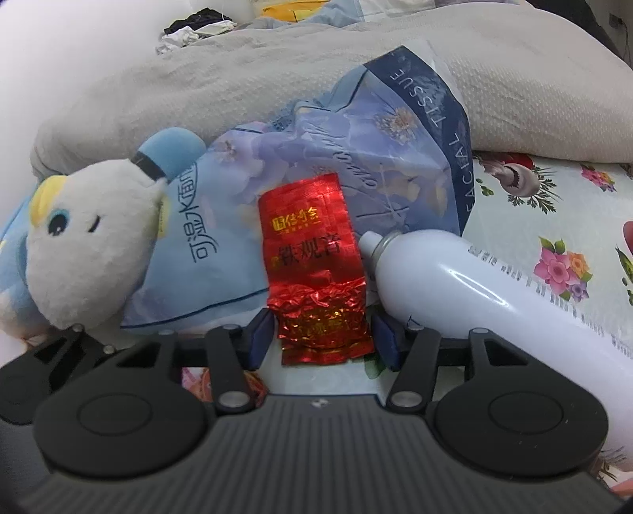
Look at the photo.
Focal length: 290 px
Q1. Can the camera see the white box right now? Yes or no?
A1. No

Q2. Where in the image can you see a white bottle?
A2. column 474, row 292

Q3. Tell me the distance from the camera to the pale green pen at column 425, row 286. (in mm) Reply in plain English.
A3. I don't see the pale green pen anywhere in the frame.

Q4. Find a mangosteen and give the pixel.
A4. I can't spot any mangosteen.

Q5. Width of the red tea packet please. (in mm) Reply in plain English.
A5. The red tea packet has a width of 49mm.

